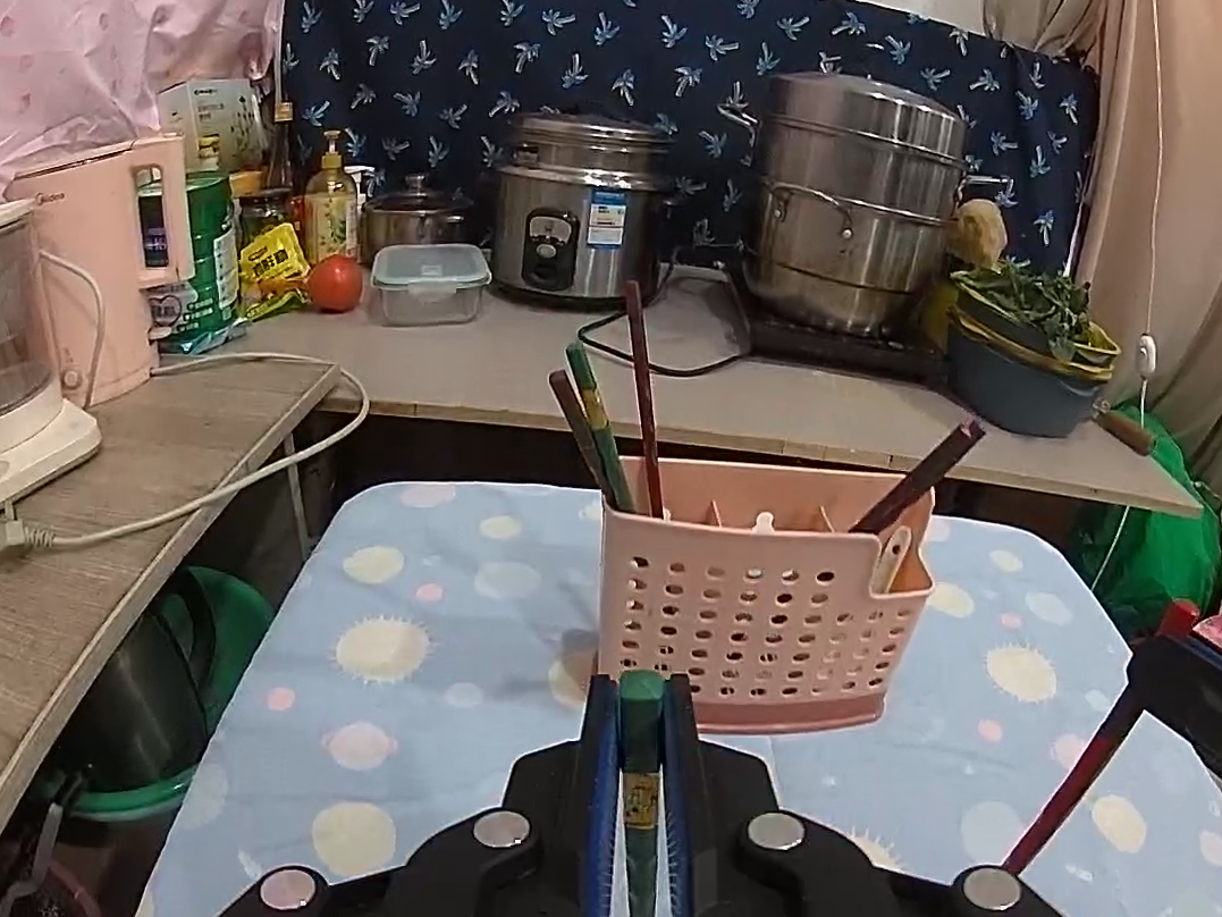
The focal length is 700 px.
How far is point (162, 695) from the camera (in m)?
0.523
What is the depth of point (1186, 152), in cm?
80.1
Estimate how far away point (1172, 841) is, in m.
0.321
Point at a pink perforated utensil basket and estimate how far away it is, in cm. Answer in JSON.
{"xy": [780, 633], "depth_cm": 36.4}
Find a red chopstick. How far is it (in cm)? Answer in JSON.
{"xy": [652, 479], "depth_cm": 37.6}
